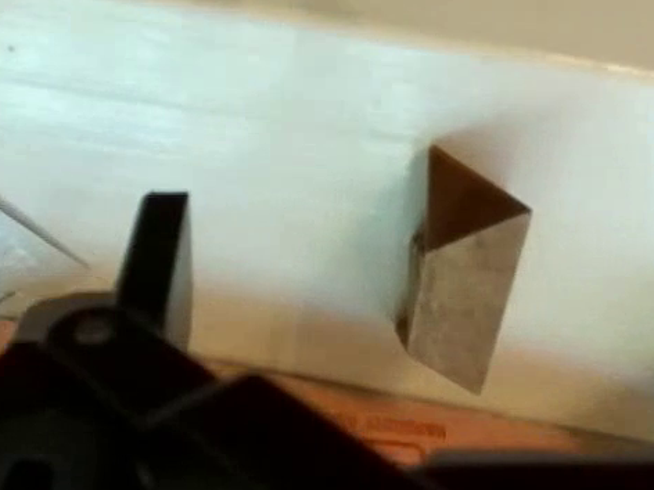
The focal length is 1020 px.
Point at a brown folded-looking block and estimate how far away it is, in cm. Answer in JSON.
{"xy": [475, 218], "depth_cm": 22.1}
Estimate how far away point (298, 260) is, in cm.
25.3
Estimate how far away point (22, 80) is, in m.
0.22
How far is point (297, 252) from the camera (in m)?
0.25
